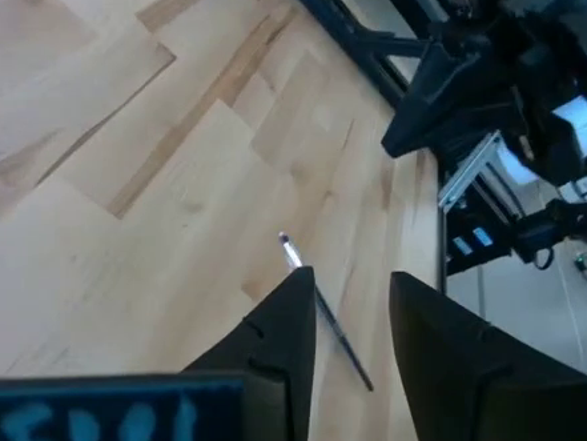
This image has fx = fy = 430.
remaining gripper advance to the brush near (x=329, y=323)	7.7 in
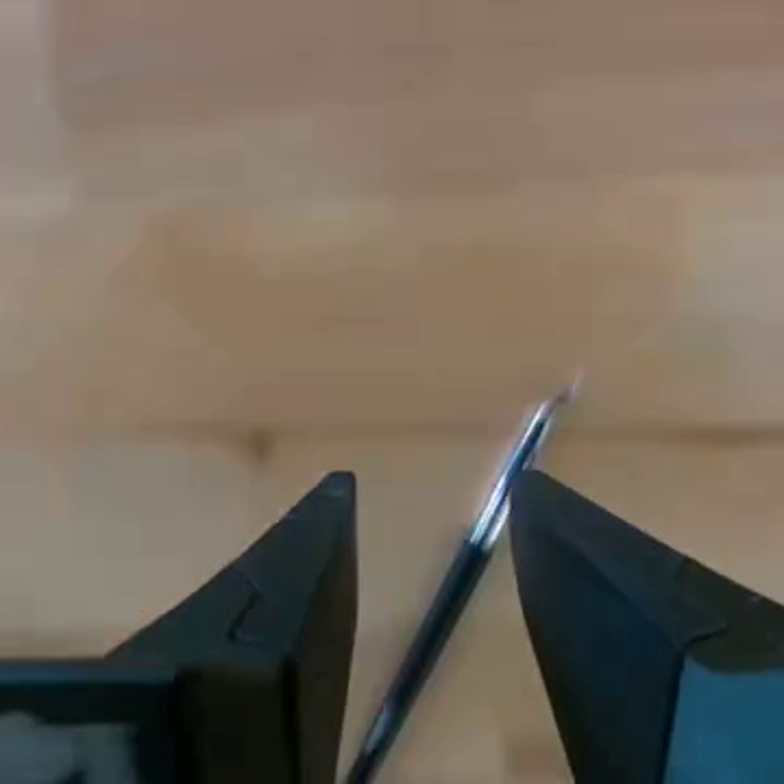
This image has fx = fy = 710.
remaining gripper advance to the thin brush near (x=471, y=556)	1.5 in
